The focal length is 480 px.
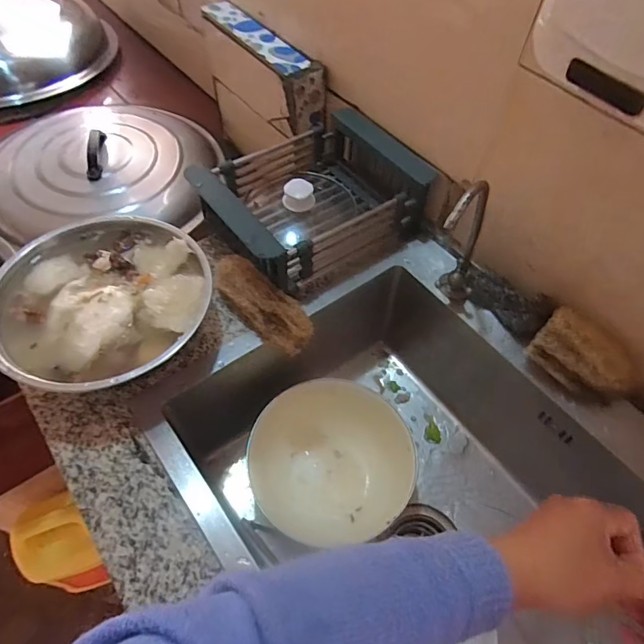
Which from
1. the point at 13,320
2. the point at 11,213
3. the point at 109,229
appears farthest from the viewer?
the point at 11,213

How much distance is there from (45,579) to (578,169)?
0.93 metres

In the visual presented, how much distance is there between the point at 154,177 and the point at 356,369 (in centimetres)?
48.6

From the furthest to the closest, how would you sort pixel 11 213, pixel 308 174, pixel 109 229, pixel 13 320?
pixel 11 213 → pixel 308 174 → pixel 109 229 → pixel 13 320

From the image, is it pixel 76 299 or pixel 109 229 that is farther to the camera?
pixel 109 229

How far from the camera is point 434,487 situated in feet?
2.10

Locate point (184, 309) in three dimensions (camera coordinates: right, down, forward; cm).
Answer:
(-14.6, -1.3, 50.2)

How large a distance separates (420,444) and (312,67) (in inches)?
21.50

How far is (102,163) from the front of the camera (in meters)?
0.80

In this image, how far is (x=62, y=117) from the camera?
0.87 meters

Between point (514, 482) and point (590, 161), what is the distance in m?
0.42

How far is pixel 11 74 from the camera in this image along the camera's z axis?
0.96 m

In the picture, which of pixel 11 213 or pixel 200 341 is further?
pixel 11 213

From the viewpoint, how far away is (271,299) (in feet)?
1.78

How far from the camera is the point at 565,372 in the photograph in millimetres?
516

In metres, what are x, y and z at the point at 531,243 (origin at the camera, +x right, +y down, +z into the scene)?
(0.238, -0.090, 0.541)

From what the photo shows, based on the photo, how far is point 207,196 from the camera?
0.55 meters

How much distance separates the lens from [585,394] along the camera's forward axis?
0.52 m

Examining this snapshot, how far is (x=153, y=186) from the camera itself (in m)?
0.83

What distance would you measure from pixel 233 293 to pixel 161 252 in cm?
9.5

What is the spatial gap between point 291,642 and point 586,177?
1.461 ft

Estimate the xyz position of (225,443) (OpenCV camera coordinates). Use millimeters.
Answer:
(-132, 166, 648)

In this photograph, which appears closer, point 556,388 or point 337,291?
point 556,388
